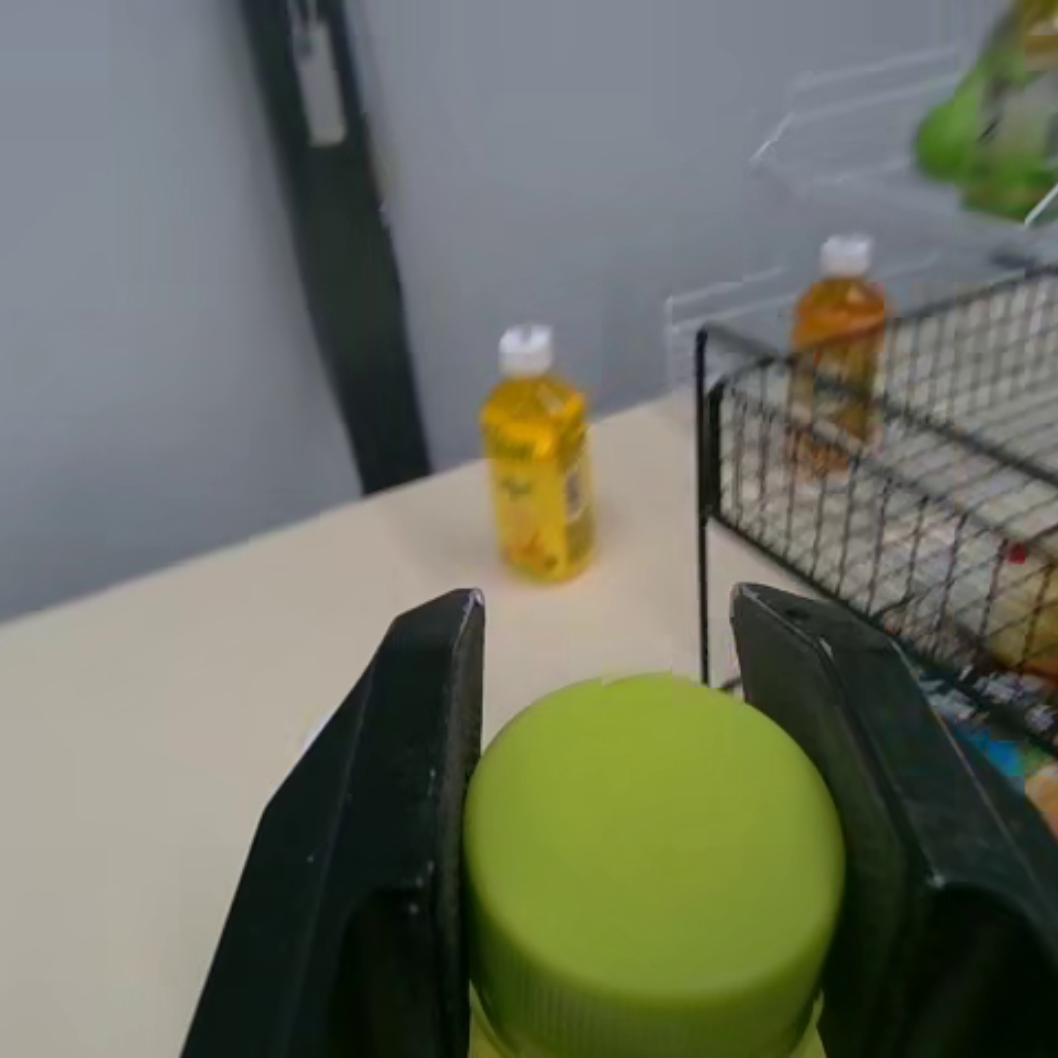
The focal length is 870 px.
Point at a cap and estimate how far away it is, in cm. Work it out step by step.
Position in the image: (653, 871)
Endpoints: (466, 866), (843, 866)
Size in the image = 843 − 466 = 377 px
Physical size ≈ 2.9 cm
Depth = focal length × physical size / size in the image = 870 × 2.9 / 377 = 6.7 cm
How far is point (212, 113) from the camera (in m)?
0.61
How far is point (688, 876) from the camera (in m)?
0.07
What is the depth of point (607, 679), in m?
0.08
